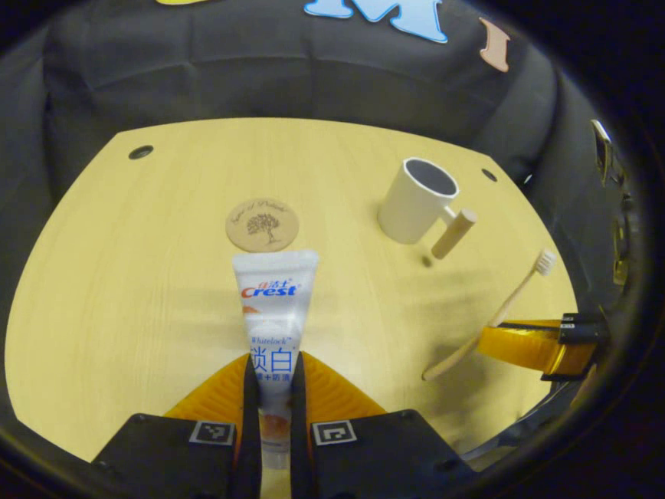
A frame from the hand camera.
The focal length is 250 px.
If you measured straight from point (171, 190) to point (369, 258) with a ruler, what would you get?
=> 13.9 in
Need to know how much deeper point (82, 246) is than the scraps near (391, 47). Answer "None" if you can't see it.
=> None
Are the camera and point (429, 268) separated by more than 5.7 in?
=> yes
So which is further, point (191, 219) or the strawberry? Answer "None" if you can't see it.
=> None
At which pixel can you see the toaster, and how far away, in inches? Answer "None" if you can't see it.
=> None
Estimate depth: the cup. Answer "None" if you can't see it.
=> 11.7 in
